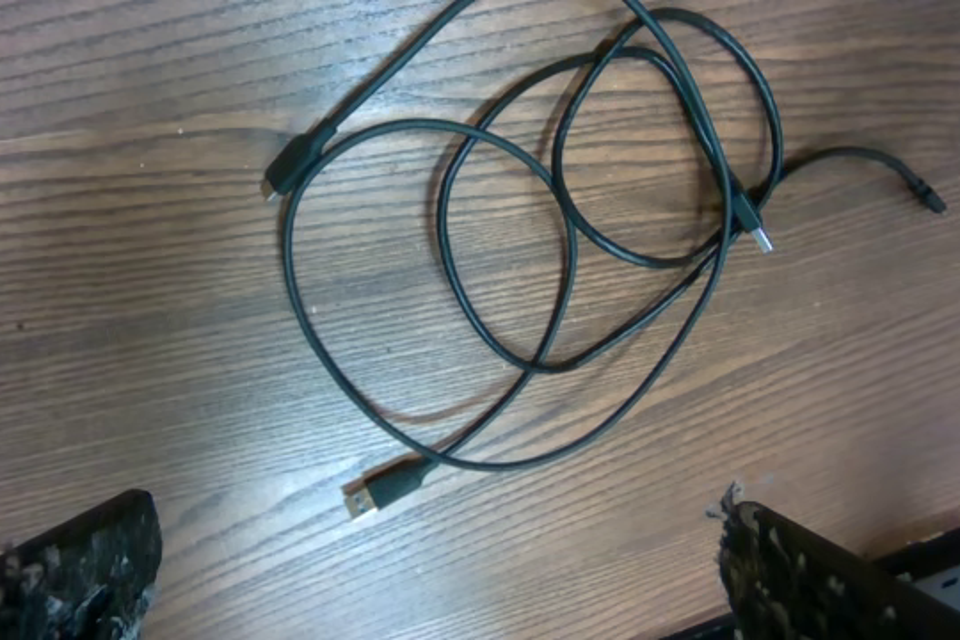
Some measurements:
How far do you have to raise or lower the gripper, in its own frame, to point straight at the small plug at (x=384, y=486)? 12.7 cm down
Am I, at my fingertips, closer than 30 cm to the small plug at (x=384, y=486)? yes
